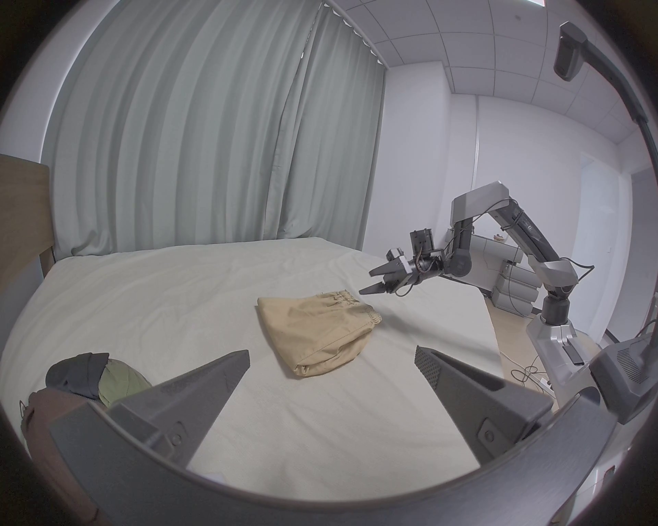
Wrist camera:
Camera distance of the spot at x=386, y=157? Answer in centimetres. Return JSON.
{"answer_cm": 195.1}
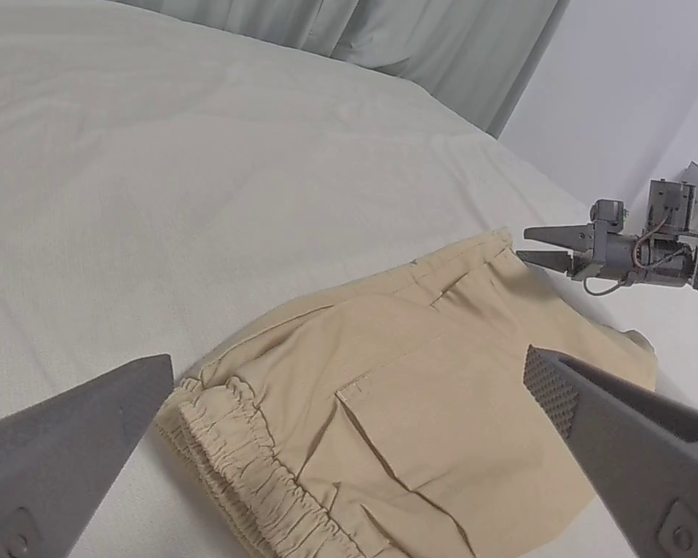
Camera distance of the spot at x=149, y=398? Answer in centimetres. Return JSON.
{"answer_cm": 9.0}
